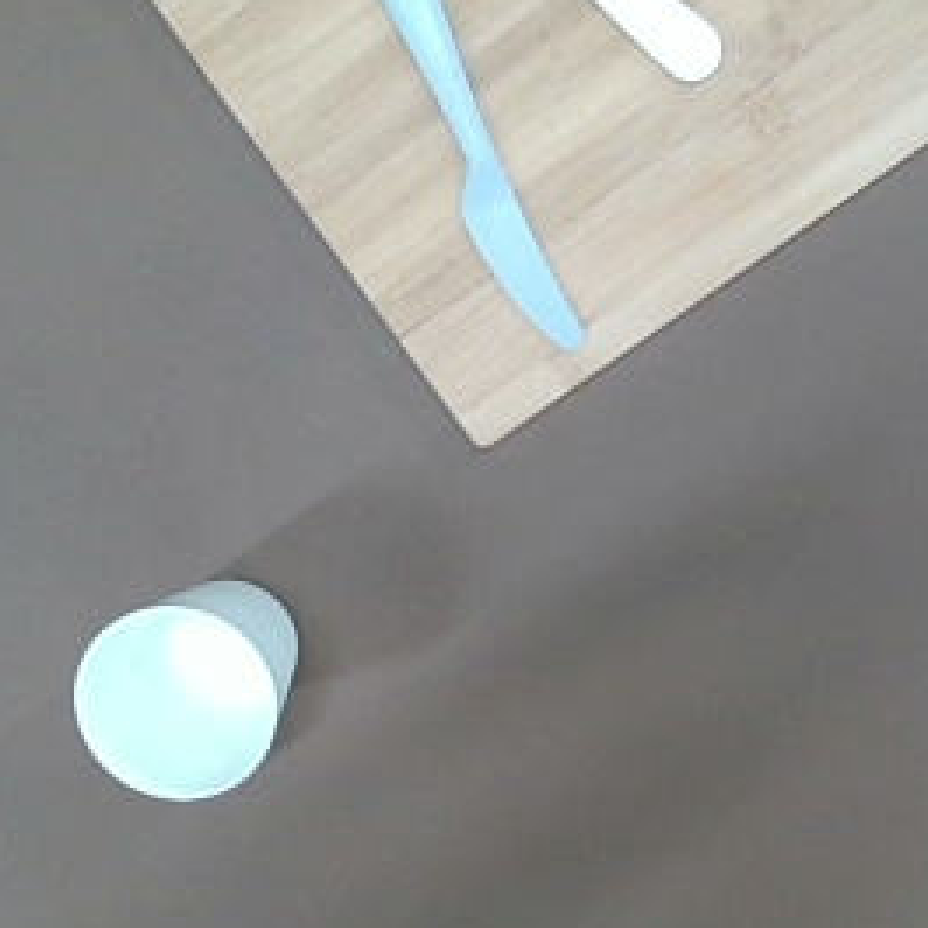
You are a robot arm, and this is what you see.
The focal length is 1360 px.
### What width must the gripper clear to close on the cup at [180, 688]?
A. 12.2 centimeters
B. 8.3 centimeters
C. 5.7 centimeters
B. 8.3 centimeters

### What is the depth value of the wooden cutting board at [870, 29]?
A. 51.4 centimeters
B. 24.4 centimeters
A. 51.4 centimeters

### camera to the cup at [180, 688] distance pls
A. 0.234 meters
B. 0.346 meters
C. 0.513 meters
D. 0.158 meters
C. 0.513 meters

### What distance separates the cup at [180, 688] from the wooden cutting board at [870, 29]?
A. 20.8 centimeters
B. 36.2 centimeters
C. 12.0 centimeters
B. 36.2 centimeters

